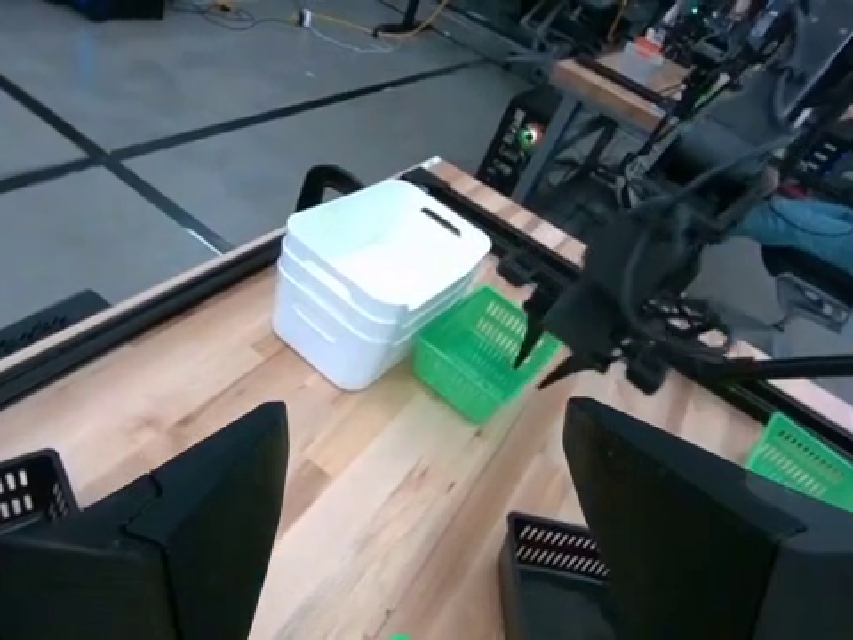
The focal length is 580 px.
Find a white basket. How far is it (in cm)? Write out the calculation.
Location: (381, 242)
Edges: (318, 205), (450, 290)
Apparent size = sqrt((450 - 318)**2 + (290 - 205)**2) = 157 px
Real size ~ 15.1 cm
Distance from the camera = focal length * real size / apparent size = 580 * 15.1 / 157 = 55.8 cm
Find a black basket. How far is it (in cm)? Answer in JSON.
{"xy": [15, 495], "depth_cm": 37.8}
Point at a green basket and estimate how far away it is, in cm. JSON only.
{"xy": [791, 459], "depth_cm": 68.3}
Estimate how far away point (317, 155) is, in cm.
265.3
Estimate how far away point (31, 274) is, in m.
1.63
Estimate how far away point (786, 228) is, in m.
2.17
